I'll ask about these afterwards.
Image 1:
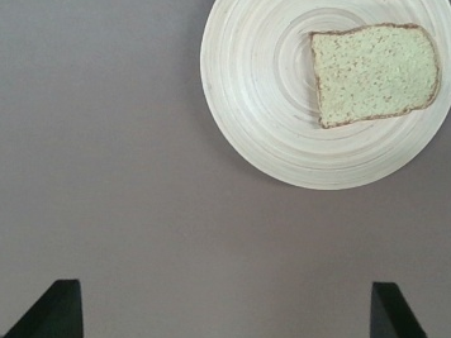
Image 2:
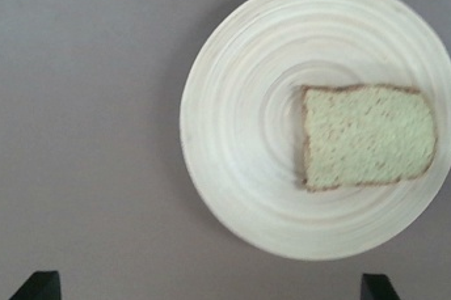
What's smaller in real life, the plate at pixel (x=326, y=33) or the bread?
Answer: The bread.
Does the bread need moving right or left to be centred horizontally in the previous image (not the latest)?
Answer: Left.
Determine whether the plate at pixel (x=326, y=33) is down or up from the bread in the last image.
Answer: Up.
